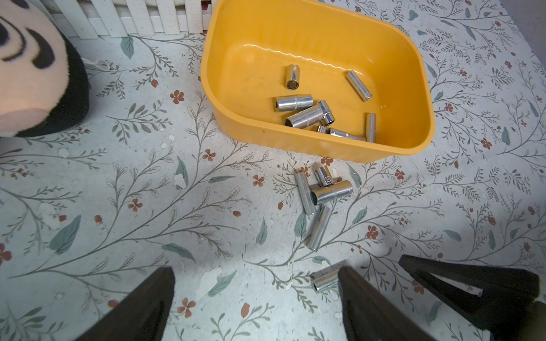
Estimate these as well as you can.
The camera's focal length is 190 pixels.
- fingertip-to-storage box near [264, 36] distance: 26.8 centimetres
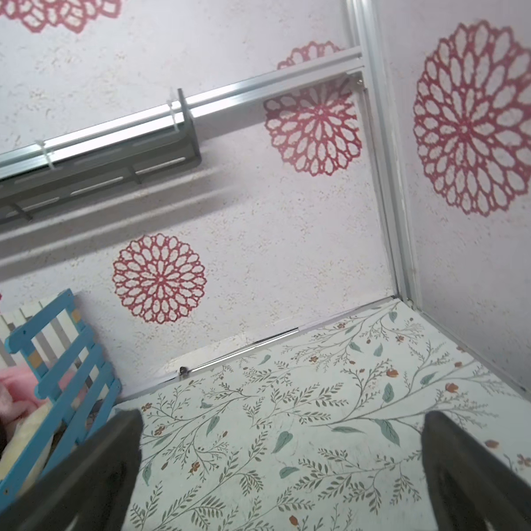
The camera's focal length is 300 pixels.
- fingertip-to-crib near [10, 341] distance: 44.2 centimetres
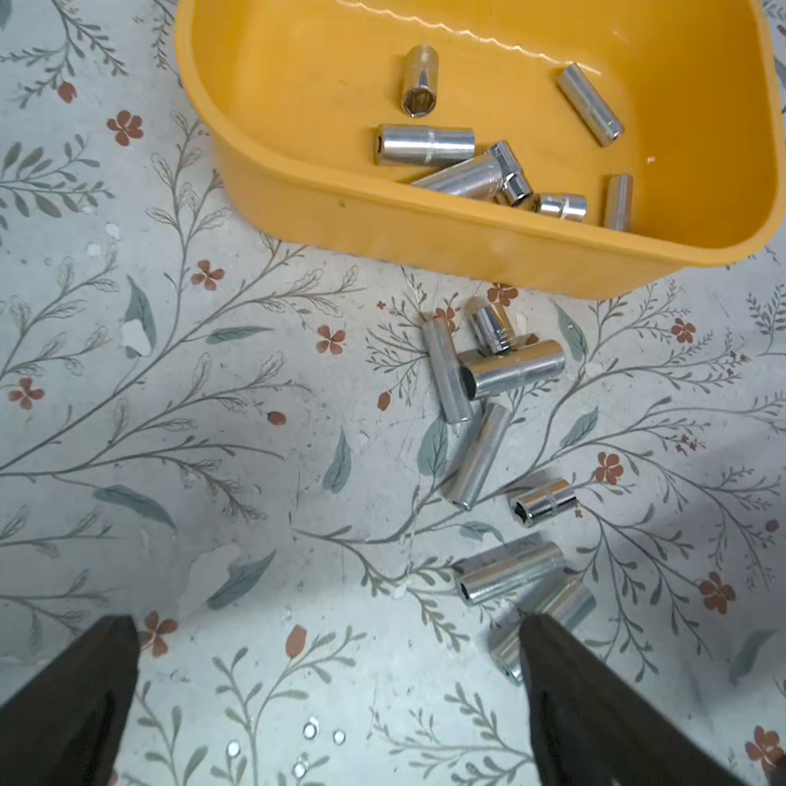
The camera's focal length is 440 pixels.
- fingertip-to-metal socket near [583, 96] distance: 28.1 centimetres
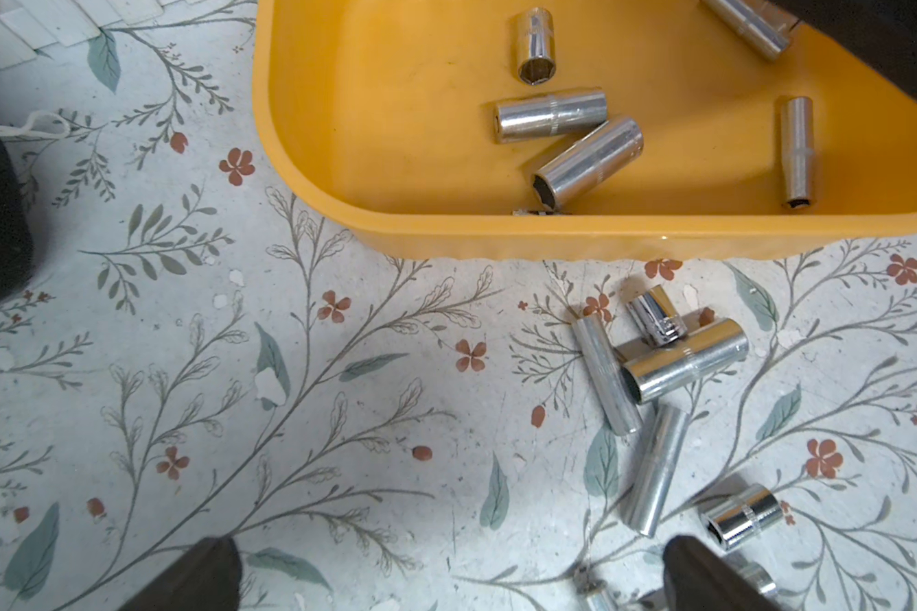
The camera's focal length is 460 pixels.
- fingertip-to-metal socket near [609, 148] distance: 16.5 centimetres
